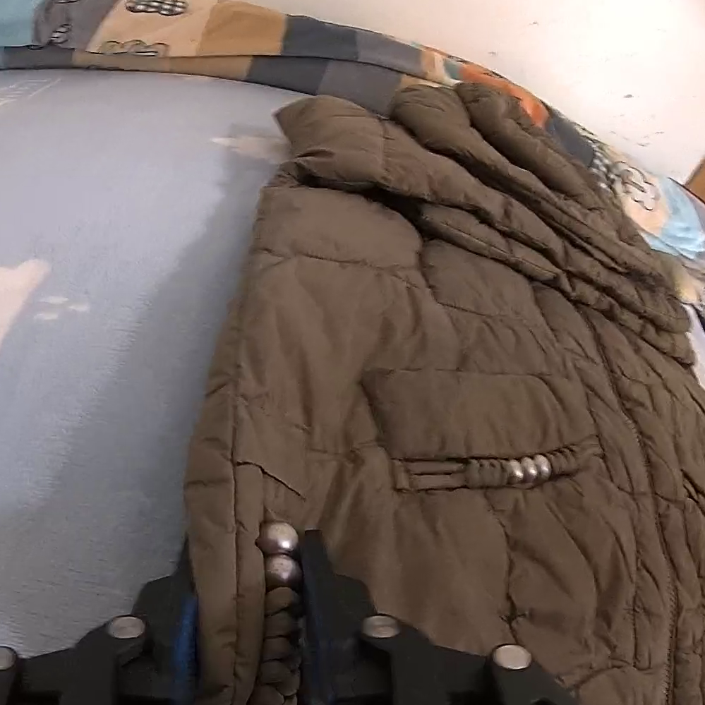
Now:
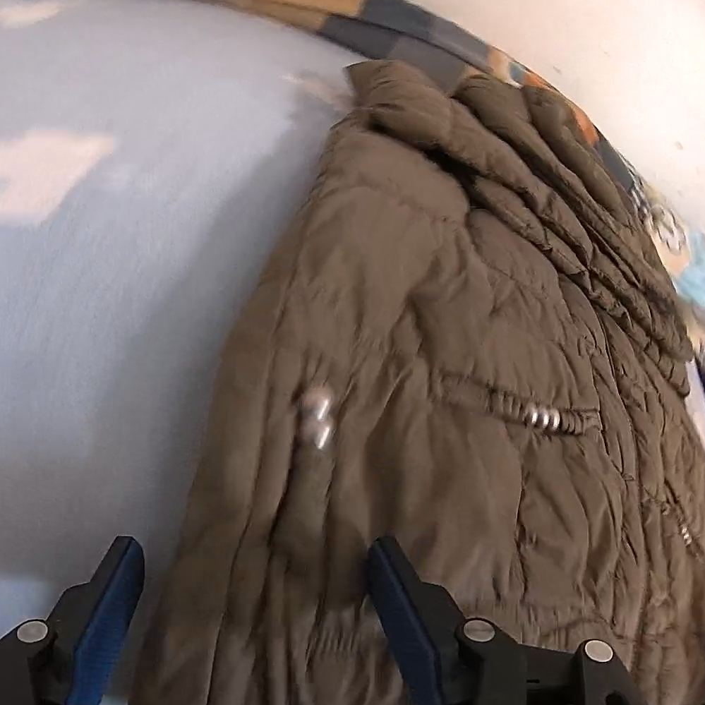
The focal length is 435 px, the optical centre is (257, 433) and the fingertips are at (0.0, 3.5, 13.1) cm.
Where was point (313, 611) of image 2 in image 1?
out of view
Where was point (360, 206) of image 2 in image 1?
[296, 281]
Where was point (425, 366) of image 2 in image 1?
[385, 456]
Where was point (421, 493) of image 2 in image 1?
[395, 603]
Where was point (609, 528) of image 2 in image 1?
[619, 563]
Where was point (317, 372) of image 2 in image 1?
[277, 493]
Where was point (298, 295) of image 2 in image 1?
[245, 406]
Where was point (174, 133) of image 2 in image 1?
[104, 236]
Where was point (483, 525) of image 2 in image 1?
[465, 617]
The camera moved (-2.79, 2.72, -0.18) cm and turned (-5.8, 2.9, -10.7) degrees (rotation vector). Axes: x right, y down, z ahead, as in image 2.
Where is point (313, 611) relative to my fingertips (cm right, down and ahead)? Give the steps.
Same point in image 1: out of view, so can't triangulate
Depth by eye ≈ 12.0 cm
Right of the camera ≈ 1.7 cm
Down from the camera ≈ 5.3 cm
Offset = (right, down, depth) - fingertips = (1.7, 5.3, 12.0) - (0.0, 3.5, 13.1) = (1.7, 1.8, -1.1) cm
Between the fingers? maybe
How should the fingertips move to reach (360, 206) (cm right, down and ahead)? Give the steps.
Same point in image 1: (296, 281)
Lens distortion: too large to triangulate
Depth by eye ≈ 18.6 cm
Right of the camera ≈ 5.0 cm
Down from the camera ≈ -11.0 cm
Offset = (right, down, depth) - fingertips = (5.0, -11.0, 18.6) - (0.0, 3.5, 13.1) = (5.0, -14.5, 5.5) cm
Between the fingers? no
